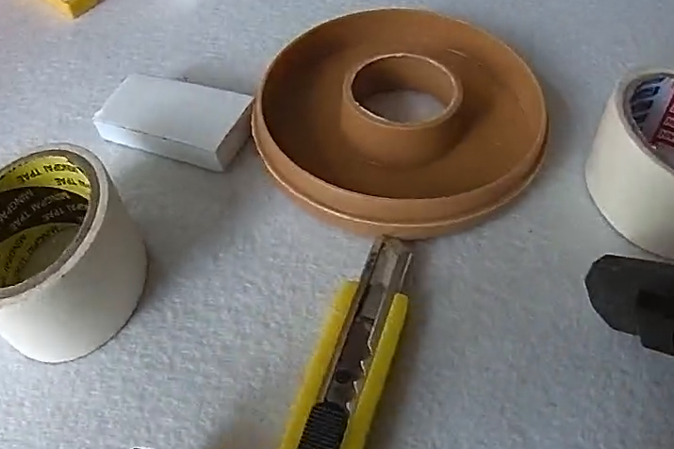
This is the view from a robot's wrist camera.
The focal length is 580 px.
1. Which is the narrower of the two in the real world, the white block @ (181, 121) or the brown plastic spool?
white block
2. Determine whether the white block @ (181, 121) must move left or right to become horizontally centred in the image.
right
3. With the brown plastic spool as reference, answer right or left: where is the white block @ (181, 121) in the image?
left
